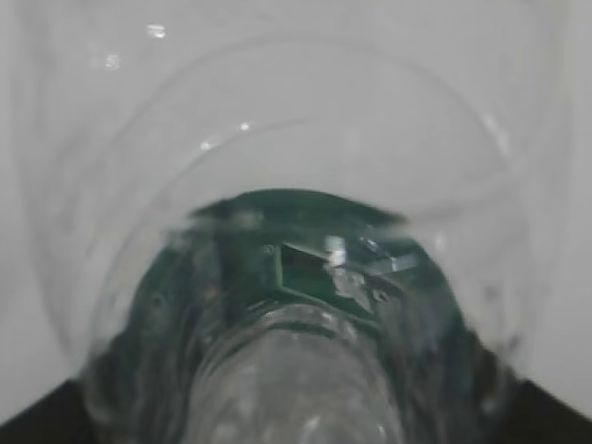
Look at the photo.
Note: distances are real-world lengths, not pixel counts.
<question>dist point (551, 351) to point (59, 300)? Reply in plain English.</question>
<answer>The straight-line distance between point (551, 351) and point (59, 300) is 15.0 cm.</answer>
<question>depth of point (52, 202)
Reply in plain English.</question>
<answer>In camera coordinates, point (52, 202) has a depth of 22.8 cm.</answer>
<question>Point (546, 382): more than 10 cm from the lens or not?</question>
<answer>Yep.</answer>
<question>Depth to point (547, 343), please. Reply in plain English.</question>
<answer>The camera is separated from point (547, 343) by 15.7 cm.</answer>
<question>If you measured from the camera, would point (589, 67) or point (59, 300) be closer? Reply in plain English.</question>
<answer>Between point (589, 67) and point (59, 300), the one more in the foreground is point (59, 300).</answer>
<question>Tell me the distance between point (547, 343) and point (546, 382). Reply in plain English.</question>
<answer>The estimated distance from point (546, 382) to point (547, 343) is 1.2 cm.</answer>
